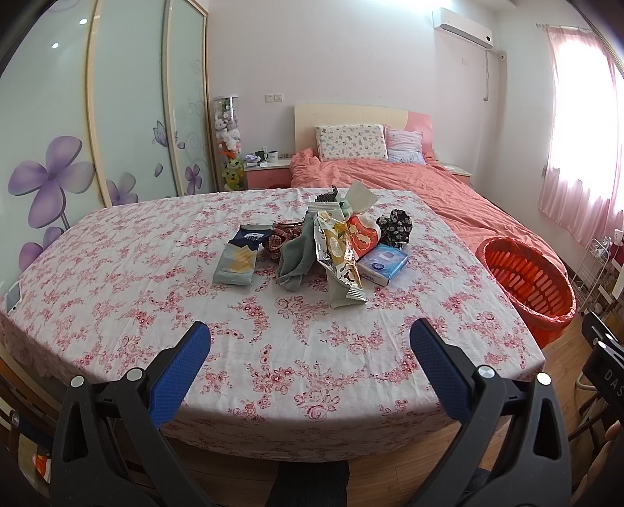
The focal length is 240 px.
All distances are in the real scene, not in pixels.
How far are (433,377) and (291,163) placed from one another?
211.2cm

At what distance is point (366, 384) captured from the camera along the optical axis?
203 mm

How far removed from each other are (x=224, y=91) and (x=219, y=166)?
825mm

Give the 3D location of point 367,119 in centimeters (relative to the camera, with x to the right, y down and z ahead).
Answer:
(57.3, -136.1, 211.3)

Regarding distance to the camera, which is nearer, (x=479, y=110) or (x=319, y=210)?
(x=319, y=210)

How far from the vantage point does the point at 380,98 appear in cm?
207.1

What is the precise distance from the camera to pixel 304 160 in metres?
1.95

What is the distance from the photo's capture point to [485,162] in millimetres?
2483

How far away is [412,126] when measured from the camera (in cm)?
215.4

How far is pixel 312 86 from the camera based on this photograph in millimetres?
1988

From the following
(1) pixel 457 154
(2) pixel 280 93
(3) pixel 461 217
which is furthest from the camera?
(1) pixel 457 154

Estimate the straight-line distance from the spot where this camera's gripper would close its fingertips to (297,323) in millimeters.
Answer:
147

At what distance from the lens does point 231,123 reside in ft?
6.46

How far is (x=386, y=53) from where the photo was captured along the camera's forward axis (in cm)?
178.1

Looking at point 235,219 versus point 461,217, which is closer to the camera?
point 235,219

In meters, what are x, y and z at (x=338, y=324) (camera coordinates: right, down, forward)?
(0.032, 0.081, 0.267)

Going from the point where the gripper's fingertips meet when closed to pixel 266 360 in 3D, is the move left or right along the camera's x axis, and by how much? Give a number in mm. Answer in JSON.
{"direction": "left", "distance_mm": 45}

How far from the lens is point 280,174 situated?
6.818 feet

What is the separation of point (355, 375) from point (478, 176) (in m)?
3.49

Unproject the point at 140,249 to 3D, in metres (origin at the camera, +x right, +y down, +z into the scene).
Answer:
(-0.347, -0.009, 0.403)

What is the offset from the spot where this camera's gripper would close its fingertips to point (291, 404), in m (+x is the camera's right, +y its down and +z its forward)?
(-0.017, 0.101, 0.056)

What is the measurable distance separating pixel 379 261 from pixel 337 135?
2057 mm

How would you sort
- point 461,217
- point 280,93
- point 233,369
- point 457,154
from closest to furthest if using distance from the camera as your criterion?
point 233,369, point 461,217, point 280,93, point 457,154

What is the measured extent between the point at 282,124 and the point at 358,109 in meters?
0.79

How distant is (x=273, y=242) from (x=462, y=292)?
0.978 feet

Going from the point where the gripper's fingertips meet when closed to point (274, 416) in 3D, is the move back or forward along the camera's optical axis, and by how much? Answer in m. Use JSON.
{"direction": "forward", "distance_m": 0.045}

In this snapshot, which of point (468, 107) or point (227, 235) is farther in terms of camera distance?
point (468, 107)
